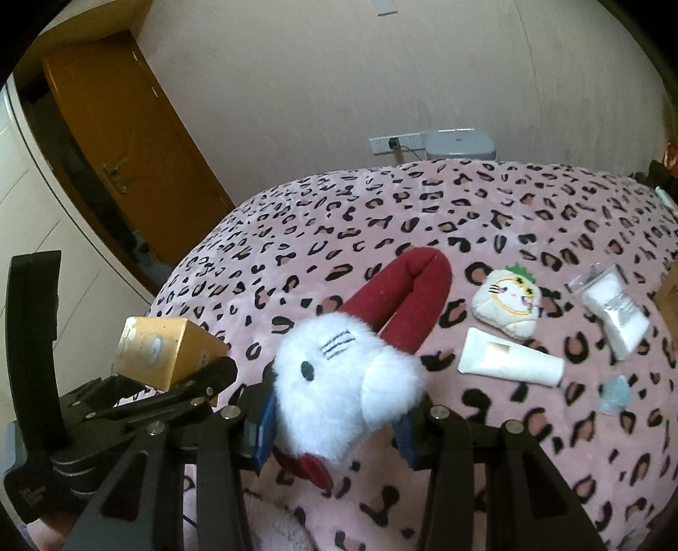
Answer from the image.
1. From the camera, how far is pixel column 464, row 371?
Approximately 211 millimeters
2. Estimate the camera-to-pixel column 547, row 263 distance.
Approximately 246 millimeters
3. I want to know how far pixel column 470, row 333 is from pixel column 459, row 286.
Approximately 69 millimeters
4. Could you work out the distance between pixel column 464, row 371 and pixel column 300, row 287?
Approximately 242 millimeters
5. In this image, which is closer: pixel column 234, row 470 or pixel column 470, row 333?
Pixel column 234, row 470
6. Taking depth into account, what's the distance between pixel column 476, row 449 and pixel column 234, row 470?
Approximately 70 millimeters
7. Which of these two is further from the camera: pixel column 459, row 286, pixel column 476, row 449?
Pixel column 459, row 286
